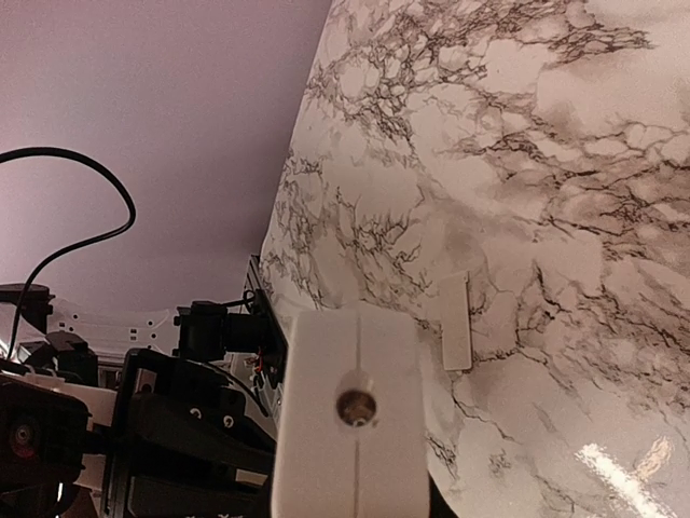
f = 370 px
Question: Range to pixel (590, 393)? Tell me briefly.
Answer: Roughly 0.138 meters.

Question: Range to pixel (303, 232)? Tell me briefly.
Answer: Roughly 0.496 meters.

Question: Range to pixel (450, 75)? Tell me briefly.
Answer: Roughly 0.257 meters.

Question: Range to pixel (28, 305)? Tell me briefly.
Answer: Roughly 0.365 meters.

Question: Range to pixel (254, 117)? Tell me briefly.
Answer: Roughly 0.636 meters.

